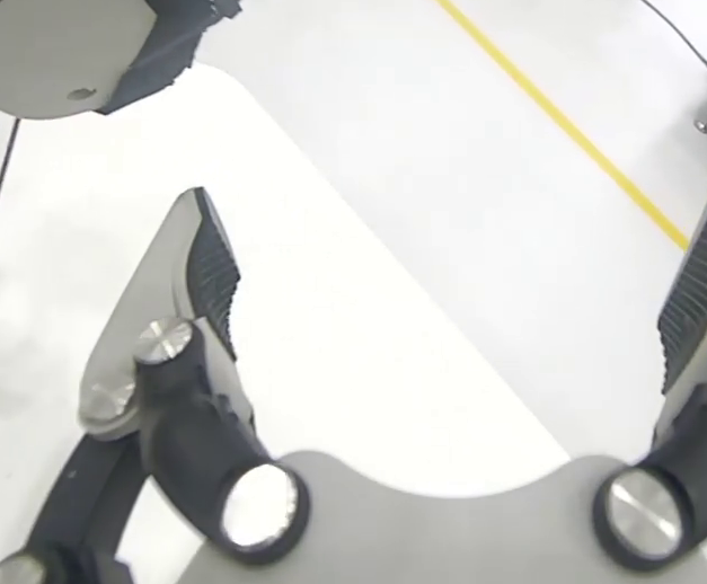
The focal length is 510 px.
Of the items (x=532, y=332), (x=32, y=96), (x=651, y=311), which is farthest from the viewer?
(x=651, y=311)

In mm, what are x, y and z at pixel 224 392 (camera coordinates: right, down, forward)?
(-18, 14, 90)

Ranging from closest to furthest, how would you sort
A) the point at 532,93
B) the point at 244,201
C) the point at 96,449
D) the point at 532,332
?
the point at 96,449
the point at 244,201
the point at 532,332
the point at 532,93

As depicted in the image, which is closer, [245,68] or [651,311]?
[245,68]

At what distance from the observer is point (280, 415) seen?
380 millimetres

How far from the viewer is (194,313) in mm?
98

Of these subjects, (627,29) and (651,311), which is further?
(627,29)

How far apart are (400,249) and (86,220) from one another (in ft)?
3.394

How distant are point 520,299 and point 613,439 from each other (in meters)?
0.425

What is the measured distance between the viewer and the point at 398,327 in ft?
1.449

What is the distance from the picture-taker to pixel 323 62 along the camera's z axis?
5.160 ft

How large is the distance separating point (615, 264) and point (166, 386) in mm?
1843

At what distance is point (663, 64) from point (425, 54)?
6.739 feet

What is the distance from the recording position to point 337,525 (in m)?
0.067

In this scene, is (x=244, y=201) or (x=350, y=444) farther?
(x=244, y=201)

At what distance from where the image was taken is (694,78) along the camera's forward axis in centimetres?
280.9

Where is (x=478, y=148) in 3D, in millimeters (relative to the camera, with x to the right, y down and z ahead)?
(439, -502, 1673)

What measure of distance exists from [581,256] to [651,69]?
1.899 m

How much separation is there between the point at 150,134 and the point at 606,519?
0.453m

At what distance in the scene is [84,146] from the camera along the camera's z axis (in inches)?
16.16

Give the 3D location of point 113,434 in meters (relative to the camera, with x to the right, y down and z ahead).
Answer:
(-0.034, 0.019, 0.092)

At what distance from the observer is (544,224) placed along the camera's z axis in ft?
5.324

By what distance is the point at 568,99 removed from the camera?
81.35 inches
